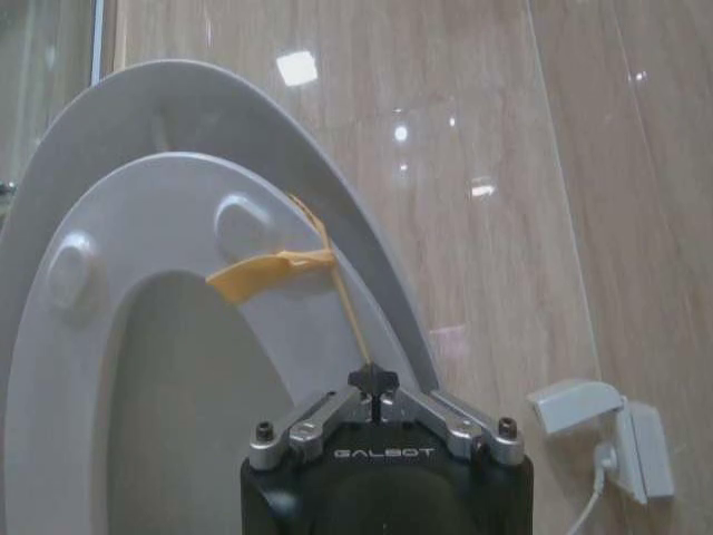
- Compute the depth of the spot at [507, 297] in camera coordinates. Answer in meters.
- I'd estimate 0.632 meters.
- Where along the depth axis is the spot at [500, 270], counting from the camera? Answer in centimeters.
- Looks like 64.0 centimeters.
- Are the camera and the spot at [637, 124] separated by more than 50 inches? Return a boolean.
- false
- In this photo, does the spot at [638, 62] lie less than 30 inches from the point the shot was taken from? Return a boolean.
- true
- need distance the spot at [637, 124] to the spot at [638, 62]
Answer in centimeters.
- I'd say 6.7 centimeters.
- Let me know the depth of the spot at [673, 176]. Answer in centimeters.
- 48.3 centimeters from the camera.
